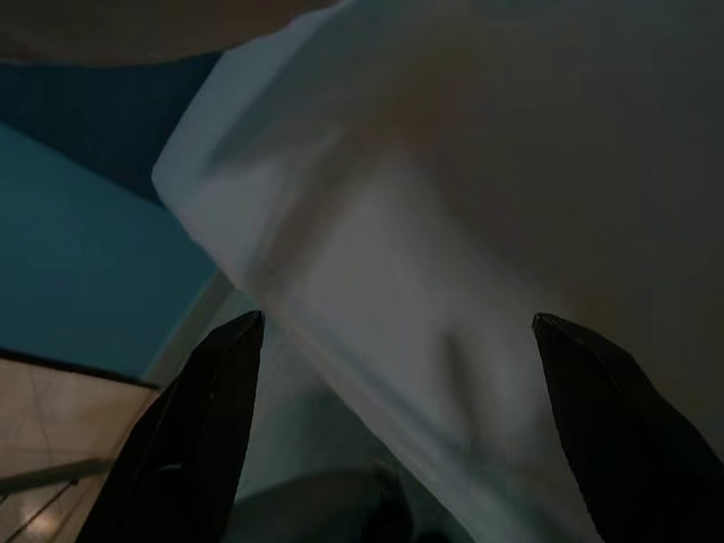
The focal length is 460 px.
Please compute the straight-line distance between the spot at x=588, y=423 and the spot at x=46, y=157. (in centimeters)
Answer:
97.7 cm
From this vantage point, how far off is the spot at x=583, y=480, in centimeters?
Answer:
8.4 cm
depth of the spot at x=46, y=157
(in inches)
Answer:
32.2 in
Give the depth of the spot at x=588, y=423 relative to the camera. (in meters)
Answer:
0.085 m
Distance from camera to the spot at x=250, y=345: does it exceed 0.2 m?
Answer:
no
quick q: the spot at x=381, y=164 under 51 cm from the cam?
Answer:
yes
